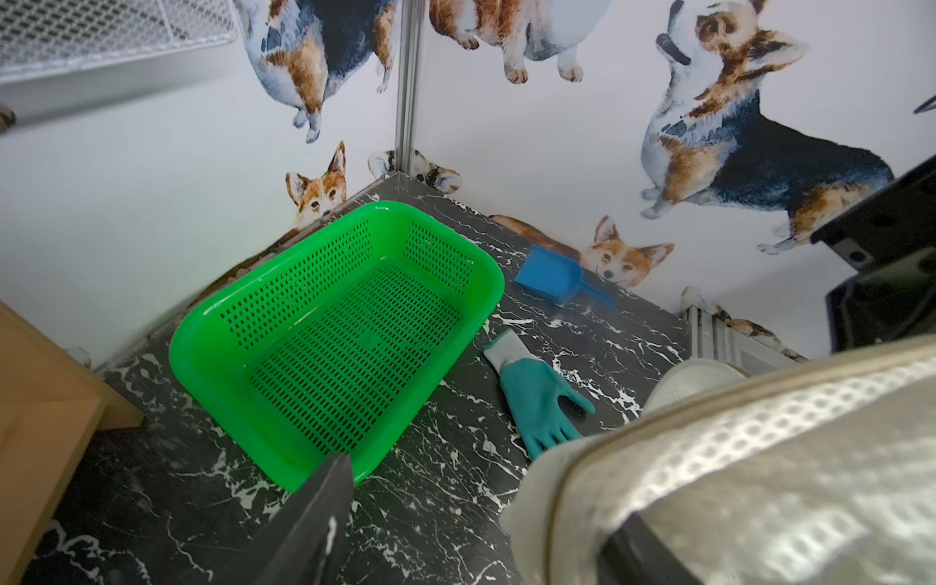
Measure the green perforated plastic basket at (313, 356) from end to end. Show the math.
Actual size ≈ 37.9 cm
Opposite edges: (234, 439), (446, 227)
Size in the image = √((446 - 234)² + (439 - 227)²) = 300 px
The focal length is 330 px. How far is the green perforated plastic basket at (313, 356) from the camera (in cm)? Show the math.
Depth = focal length · actual size / size in the image = 330 · 37.9 / 300 = 41.7 cm
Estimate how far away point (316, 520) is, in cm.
7.0
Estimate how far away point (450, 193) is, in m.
0.841
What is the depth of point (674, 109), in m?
0.526
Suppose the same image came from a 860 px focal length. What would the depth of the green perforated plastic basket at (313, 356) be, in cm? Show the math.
Depth = focal length · actual size / size in the image = 860 · 37.9 / 300 = 108.6 cm
